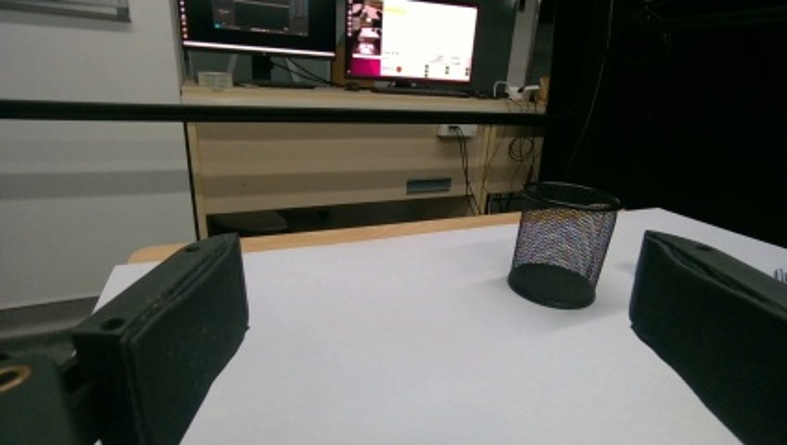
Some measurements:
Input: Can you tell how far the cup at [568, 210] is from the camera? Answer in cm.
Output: 33 cm.
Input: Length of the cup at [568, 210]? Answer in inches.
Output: 5 in.
